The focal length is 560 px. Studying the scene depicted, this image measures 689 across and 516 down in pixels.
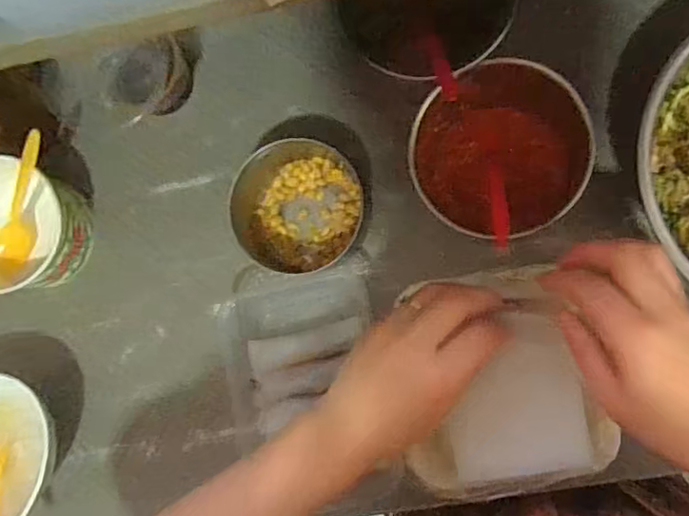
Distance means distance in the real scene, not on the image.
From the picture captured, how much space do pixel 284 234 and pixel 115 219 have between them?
145mm

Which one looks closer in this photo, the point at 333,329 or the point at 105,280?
the point at 333,329

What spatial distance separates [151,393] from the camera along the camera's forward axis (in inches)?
19.14

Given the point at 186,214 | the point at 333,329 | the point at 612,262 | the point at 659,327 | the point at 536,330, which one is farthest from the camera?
the point at 186,214

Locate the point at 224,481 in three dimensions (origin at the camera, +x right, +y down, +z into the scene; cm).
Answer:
(-6.7, 12.9, 33.2)

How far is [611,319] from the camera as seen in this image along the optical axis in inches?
10.75

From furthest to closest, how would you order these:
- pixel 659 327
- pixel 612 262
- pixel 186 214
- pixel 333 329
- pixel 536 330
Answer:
pixel 186 214 → pixel 333 329 → pixel 536 330 → pixel 612 262 → pixel 659 327

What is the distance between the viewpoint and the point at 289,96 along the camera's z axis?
1.603 feet

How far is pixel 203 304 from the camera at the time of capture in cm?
49.2

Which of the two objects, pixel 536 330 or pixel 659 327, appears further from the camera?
pixel 536 330

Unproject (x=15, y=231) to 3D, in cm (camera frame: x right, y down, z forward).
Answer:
(-25.8, -2.0, 49.9)

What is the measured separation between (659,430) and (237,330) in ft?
0.996

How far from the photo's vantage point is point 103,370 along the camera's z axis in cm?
49.1

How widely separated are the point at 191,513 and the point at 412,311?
0.544ft

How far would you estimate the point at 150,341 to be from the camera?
1.616 feet

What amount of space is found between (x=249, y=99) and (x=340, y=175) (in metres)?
0.105

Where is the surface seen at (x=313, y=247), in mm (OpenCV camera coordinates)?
(-23, -8, 460)

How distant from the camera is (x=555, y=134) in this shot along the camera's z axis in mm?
397

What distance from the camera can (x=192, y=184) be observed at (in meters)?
0.494

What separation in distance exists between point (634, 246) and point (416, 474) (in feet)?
0.740

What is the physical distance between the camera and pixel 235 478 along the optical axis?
33.1 centimetres

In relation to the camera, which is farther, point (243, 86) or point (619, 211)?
point (243, 86)
